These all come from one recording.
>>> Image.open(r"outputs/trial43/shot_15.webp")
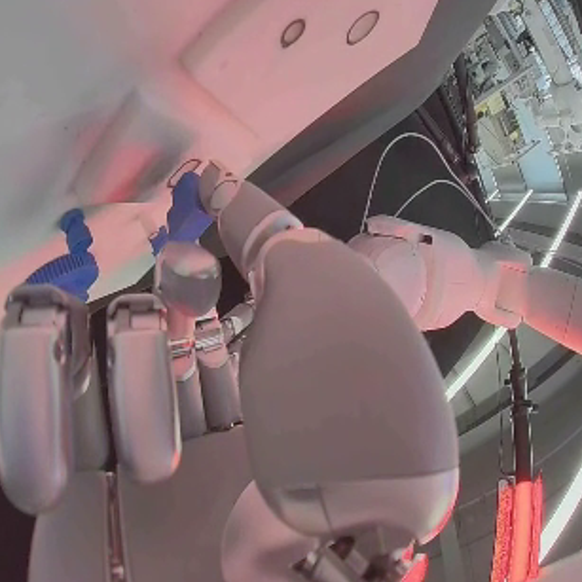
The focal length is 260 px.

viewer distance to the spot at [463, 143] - 56cm
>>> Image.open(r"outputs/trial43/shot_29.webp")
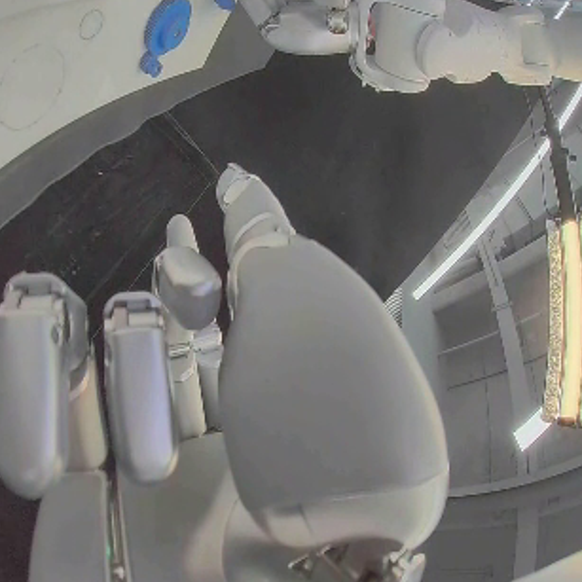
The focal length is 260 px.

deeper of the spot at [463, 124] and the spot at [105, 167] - the spot at [463, 124]
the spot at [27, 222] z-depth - 54cm
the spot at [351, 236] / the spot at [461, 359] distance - 216cm
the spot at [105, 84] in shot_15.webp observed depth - 6cm
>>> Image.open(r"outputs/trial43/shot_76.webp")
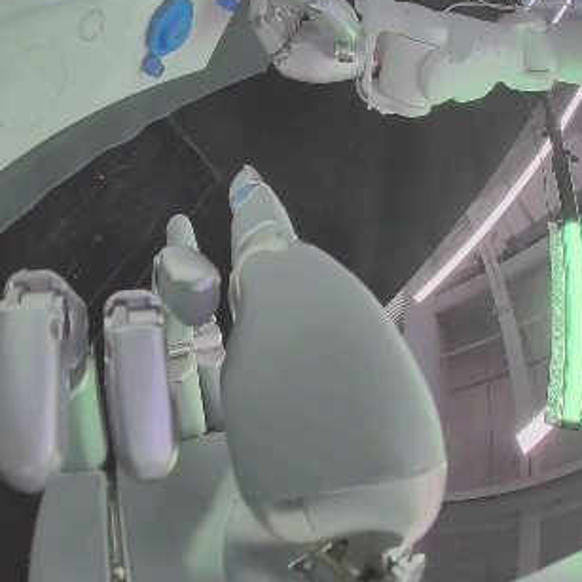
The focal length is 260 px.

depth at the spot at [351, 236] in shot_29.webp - 128cm
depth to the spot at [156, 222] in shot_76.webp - 87cm
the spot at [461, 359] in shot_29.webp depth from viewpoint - 250cm
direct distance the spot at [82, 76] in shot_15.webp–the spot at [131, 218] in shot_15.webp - 12cm
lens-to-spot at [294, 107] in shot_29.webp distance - 95cm
